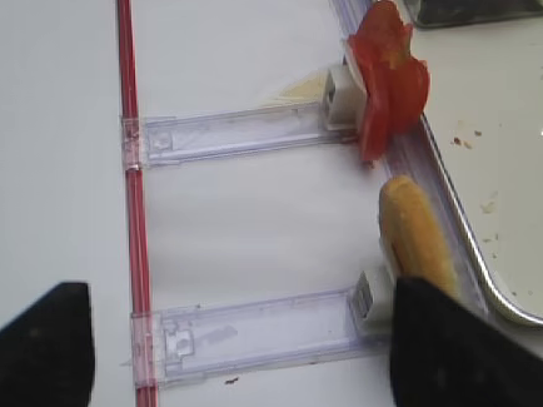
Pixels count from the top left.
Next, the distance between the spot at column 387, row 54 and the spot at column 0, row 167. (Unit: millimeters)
about 255 mm
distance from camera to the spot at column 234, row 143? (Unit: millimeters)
about 399 mm
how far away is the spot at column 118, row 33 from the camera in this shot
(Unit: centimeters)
about 44.9 cm
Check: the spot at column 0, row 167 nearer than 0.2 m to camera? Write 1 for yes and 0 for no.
0
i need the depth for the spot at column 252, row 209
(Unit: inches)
about 14.7 in
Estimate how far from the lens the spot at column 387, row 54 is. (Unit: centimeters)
about 38.2 cm
